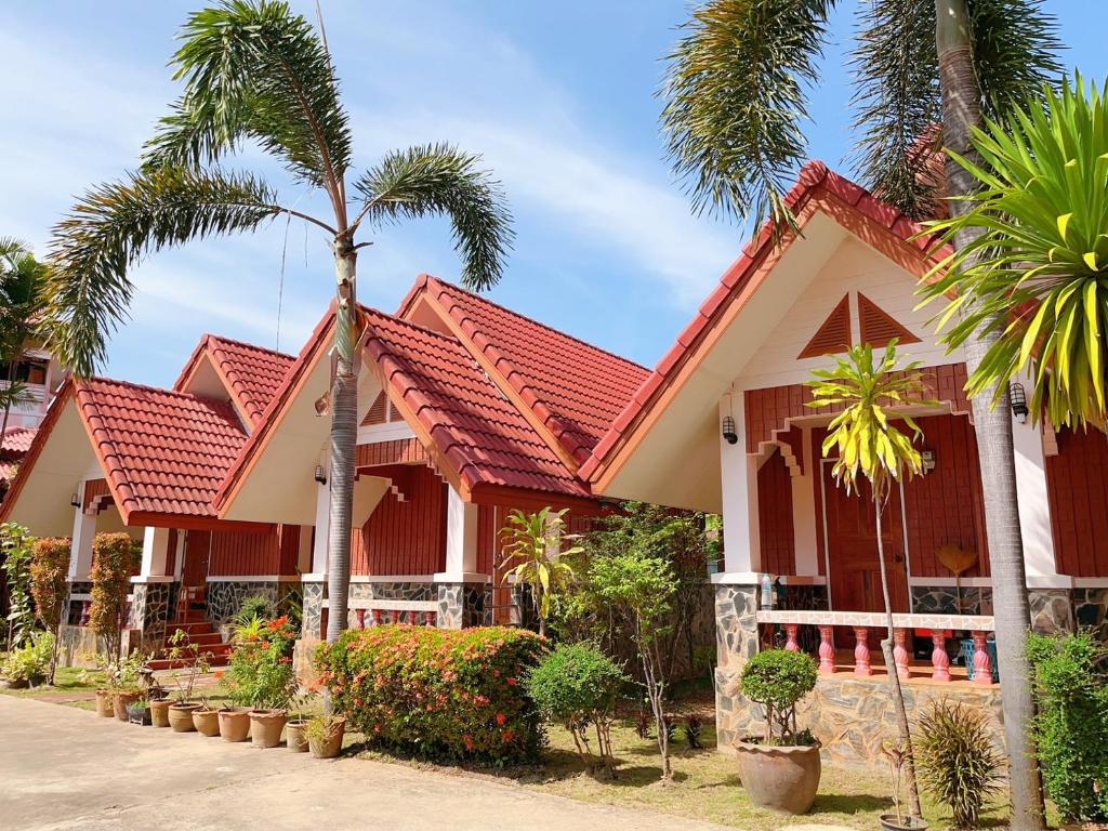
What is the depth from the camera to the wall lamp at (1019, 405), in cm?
815.6
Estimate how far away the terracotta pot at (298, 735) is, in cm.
988.3
